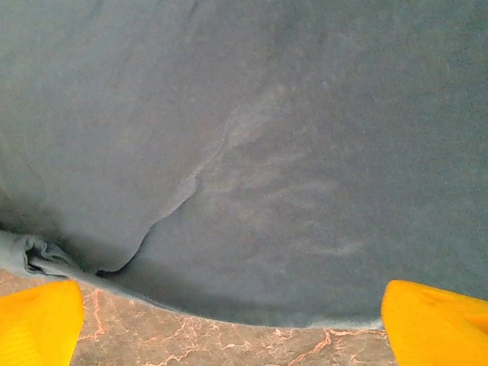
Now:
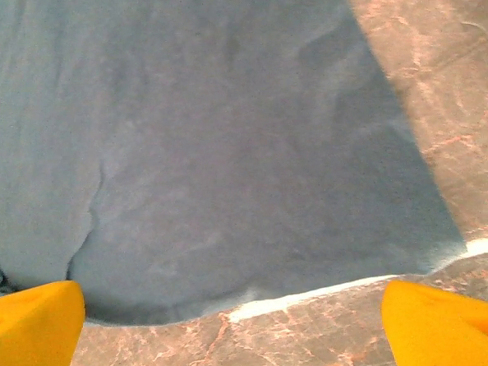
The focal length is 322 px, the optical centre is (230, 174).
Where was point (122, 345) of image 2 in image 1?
[187, 322]
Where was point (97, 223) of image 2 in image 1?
[198, 191]
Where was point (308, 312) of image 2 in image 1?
hidden
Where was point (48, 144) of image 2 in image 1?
[160, 87]
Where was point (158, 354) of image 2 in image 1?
[230, 345]
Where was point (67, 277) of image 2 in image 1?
[142, 238]
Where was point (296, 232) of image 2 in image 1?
[476, 272]
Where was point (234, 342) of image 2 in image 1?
[332, 361]
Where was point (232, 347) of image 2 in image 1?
[327, 365]
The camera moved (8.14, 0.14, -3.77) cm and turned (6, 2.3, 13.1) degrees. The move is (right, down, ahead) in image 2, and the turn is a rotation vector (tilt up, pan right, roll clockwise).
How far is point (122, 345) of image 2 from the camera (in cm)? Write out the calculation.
In image 1: (187, 322)
Lens distortion: small
Corrected for the turn = (187, 322) rotated by (-6, -2.3, -13.1) degrees = (212, 374)
Parallax in x = 212 - 122 = 90 px
Pixels from centre = 212 - 230 = -18 px
Depth = (focal length * move right - pixels from centre * move ahead) / parallax = (322 * 8.14 - (-18) * (-3.77)) / 90 = (2621.08 - 67.86) / 90 = 2553.22 / 90 = 28.4 cm
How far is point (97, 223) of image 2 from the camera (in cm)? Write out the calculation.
In image 1: (198, 191)
Lens distortion: small
Corrected for the turn = (198, 191) rotated by (-6, -2.3, -13.1) degrees = (193, 233)
Parallax in x = 193 - 97 = 96 px
Pixels from centre = 193 - 230 = -37 px
Depth = (focal length * move right - pixels from centre * move ahead) / parallax = (322 * 8.14 - (-37) * (-3.77)) / 96 = (2621.08 - 139.49) / 96 = 2481.59 / 96 = 25.8 cm
